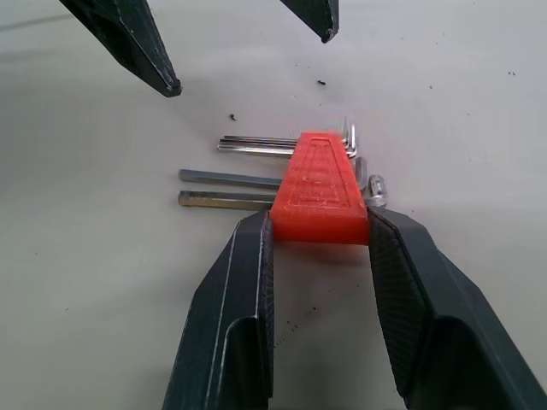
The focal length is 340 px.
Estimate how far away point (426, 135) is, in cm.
13.7
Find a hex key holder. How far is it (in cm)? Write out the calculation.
Pixel: (318, 189)
Edge pixels: (281, 185), (359, 189)
Size in pixels = sqrt((359 - 281)^2 + (189 - 185)^2) = 78 px
Physical size: about 2.3 cm
Depth = focal length * physical size / size in pixels = 340 * 2.3 / 78 = 10.0 cm
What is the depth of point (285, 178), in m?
0.103
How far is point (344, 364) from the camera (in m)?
0.083
